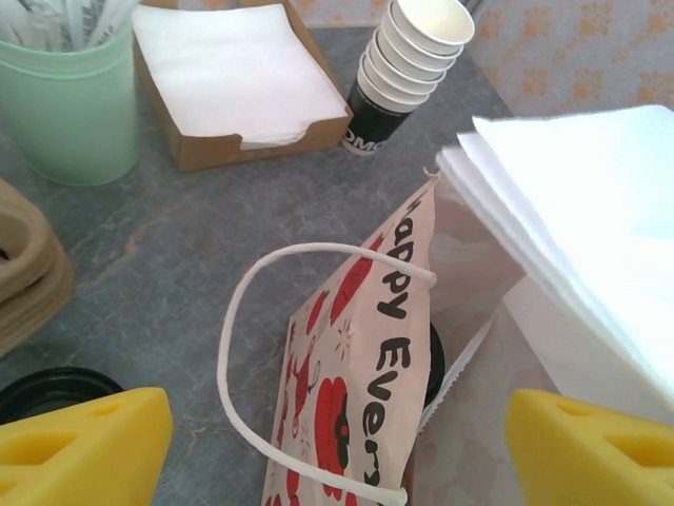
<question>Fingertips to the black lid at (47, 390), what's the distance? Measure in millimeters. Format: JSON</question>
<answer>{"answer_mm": 275}</answer>
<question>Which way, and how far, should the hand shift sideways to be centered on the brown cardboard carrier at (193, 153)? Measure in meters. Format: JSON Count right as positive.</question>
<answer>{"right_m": -0.149}</answer>
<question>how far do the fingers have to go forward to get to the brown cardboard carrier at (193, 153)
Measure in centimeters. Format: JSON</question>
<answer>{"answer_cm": 35.6}</answer>
